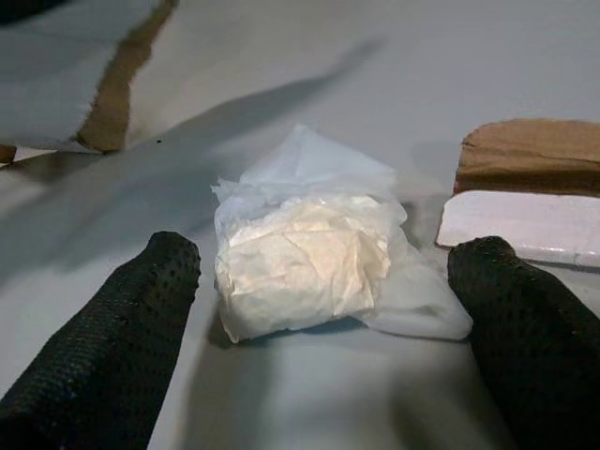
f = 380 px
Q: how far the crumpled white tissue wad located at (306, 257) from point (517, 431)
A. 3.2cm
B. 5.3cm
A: B
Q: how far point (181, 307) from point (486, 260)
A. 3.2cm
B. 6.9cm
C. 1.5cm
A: B
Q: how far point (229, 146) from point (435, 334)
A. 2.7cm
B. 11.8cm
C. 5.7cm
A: B
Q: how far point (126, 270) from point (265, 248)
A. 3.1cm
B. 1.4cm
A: A
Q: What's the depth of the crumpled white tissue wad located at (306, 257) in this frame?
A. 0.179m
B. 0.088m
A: B
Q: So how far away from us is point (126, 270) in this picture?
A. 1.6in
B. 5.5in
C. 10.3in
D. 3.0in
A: D
